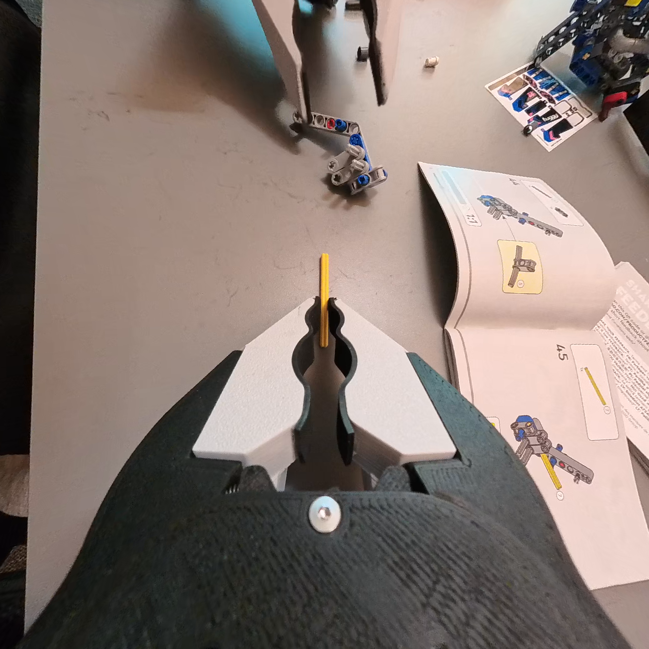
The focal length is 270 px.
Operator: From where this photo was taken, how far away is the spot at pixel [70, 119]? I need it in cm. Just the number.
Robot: 16.0
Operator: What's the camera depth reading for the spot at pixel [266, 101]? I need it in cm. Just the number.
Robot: 18.9
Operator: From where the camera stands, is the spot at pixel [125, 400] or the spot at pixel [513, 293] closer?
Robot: spot at pixel [125, 400]
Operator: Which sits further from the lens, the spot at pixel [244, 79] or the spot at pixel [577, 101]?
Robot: spot at pixel [577, 101]
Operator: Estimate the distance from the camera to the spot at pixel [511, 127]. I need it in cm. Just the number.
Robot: 22.6
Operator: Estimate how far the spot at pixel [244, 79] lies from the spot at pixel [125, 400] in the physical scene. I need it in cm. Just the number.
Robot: 22.0
